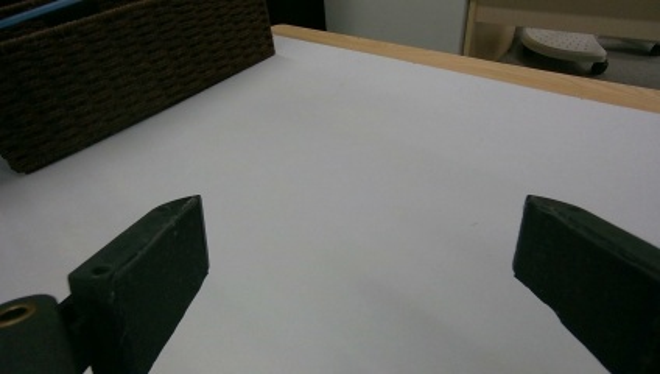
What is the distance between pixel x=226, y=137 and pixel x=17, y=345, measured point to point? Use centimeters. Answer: 34.2 cm
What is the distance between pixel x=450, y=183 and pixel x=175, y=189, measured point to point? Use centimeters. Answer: 24.9 cm
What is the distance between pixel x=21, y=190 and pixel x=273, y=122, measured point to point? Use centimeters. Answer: 26.8 cm
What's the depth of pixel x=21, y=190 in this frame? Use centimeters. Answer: 34.6 cm
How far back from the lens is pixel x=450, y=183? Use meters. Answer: 0.280 m
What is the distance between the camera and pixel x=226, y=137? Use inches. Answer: 14.8 in
